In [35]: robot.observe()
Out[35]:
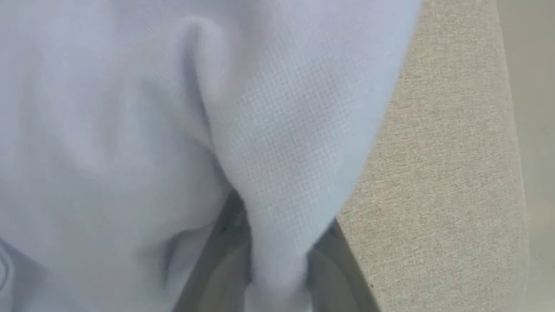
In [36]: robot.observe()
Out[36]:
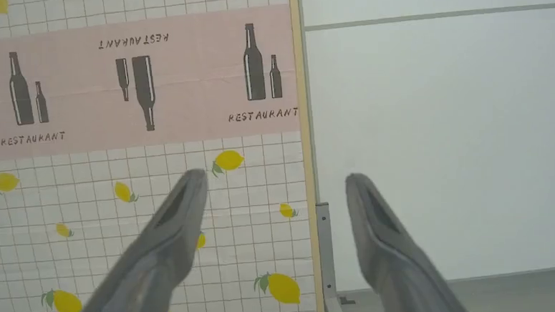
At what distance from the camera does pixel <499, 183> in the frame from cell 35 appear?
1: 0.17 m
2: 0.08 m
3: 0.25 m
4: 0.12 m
3
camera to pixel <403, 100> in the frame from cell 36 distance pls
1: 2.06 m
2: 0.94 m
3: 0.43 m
2
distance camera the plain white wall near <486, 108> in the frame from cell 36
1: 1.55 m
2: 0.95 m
2
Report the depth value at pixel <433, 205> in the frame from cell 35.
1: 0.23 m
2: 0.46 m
1
